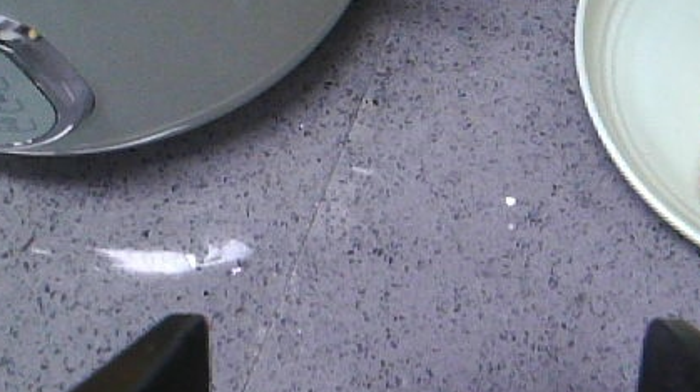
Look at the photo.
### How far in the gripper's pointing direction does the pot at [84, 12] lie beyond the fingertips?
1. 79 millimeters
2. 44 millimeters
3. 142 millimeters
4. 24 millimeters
3. 142 millimeters

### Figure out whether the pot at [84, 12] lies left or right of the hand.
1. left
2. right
1. left

